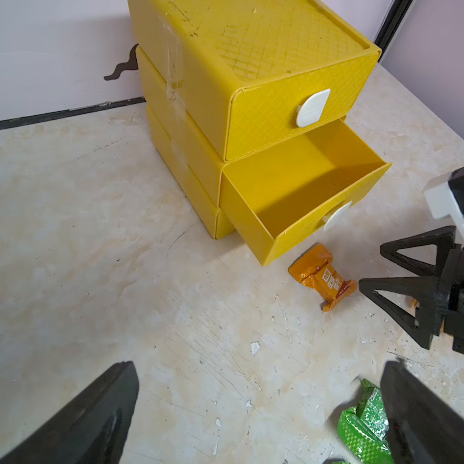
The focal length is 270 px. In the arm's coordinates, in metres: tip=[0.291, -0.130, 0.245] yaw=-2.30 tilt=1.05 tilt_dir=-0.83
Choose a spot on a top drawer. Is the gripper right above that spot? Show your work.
Top drawer: pixel (243, 58)
Where the gripper would land: (217, 400)
Offset right in the image ≈ -0.005 m (measured in the arm's xy plane; from this camera angle, the point appears right of the landing spot)
Offset up in the image ≈ 0.218 m
Image right, in the arm's axes = (cos(yaw), sin(yaw)) = (cos(-2.30), sin(-2.30)) = (-0.666, -0.746)
Image up, in the arm's axes = (-sin(yaw), cos(yaw)) = (0.746, -0.666)
Move = offset right * image right + offset up * image up = -0.005 * (-0.666, -0.746) + 0.218 * (0.746, -0.666) = (0.166, -0.141) m
New position = tip + move = (0.291, -0.130) + (0.166, -0.141) = (0.457, -0.271) m
Length of the move = sqrt(0.166^2 + (-0.141)^2) = 0.218 m
Lined up (within 0.02 m)? 0.218 >= 0.02, so no
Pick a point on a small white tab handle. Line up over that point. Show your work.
Small white tab handle: pixel (311, 109)
Where the gripper would land: (217, 400)
Offset right in the image ≈ 0.065 m
Offset up in the image ≈ 0.218 m
Image right, in the arm's axes = (cos(yaw), sin(yaw)) = (cos(-2.30), sin(-2.30)) = (-0.666, -0.746)
Image up, in the arm's axes = (-sin(yaw), cos(yaw)) = (0.746, -0.666)
Move = offset right * image right + offset up * image up = 0.065 * (-0.666, -0.746) + 0.218 * (0.746, -0.666) = (0.119, -0.194) m
New position = tip + move = (0.291, -0.130) + (0.119, -0.194) = (0.410, -0.324) m
Length of the move = sqrt(0.119^2 + (-0.194)^2) = 0.228 m
Lined up before moving (within 0.02 m)? 0.228 >= 0.02, so no
